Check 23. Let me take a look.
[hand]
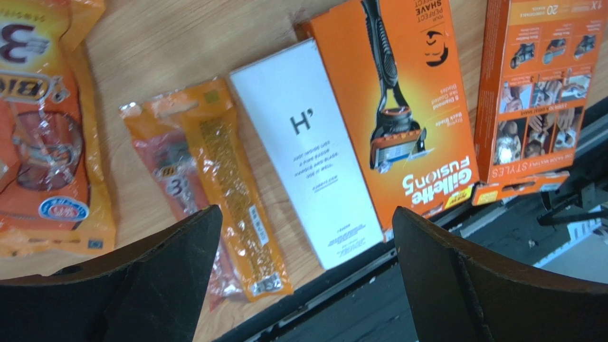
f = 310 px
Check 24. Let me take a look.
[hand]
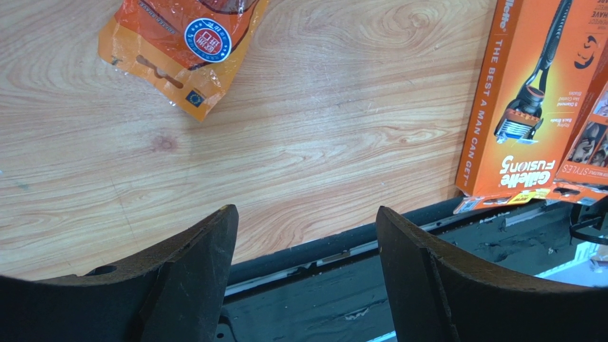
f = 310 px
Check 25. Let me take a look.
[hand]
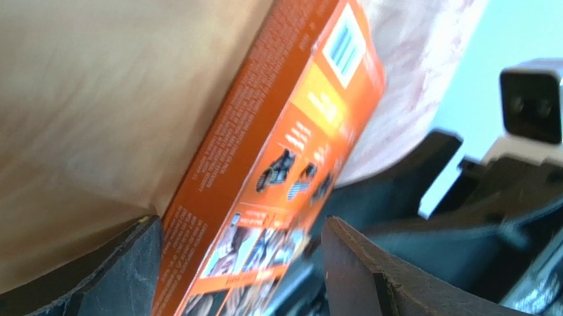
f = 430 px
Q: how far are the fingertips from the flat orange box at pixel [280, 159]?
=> ~28 millimeters.
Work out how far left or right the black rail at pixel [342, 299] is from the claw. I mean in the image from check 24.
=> 35 millimeters to the right.
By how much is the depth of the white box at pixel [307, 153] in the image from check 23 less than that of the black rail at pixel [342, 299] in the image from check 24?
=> 100 millimeters.
